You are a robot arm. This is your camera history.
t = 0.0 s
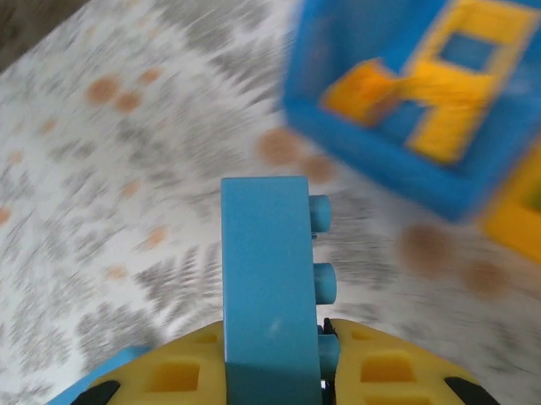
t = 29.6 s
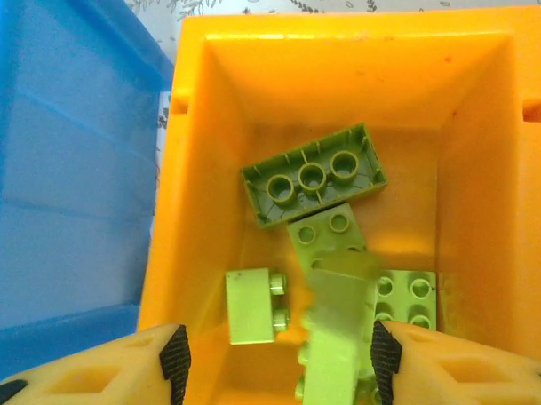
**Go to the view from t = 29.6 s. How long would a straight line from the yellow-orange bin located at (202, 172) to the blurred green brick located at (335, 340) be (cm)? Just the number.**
7.9

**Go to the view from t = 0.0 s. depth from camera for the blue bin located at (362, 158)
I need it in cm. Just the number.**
24.2

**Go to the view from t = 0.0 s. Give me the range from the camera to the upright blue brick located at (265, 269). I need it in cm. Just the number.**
6.9

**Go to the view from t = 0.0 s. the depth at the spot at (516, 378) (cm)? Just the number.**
20.8

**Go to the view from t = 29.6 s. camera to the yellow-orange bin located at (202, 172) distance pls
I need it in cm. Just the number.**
12.8

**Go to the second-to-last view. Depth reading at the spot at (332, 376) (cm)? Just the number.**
7.0

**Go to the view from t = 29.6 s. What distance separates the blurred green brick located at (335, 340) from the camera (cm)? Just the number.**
12.8

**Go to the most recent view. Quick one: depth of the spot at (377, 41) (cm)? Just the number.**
11.4

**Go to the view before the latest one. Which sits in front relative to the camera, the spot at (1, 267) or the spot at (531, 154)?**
spot at (531, 154)

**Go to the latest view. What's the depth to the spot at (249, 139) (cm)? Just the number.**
18.0

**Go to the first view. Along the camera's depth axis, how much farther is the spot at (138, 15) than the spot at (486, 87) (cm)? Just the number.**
16.8

